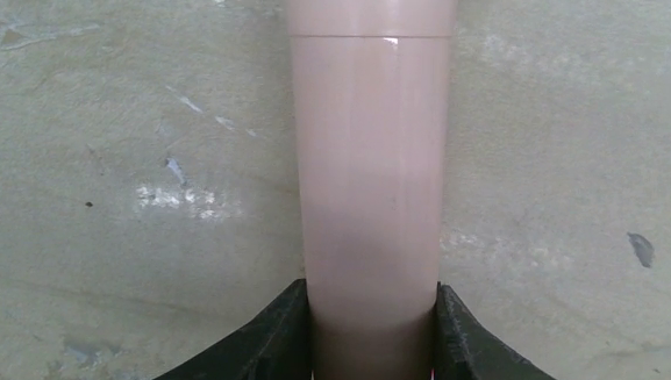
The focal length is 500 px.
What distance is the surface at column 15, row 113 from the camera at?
~14.6 cm
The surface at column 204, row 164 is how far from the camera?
~14.8 cm
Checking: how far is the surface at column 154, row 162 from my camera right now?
~14.9 cm
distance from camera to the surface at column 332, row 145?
~10.5 cm
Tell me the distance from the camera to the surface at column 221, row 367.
~8.5 cm
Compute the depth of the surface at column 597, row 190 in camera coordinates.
~14.6 cm
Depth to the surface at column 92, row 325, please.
~16.3 cm
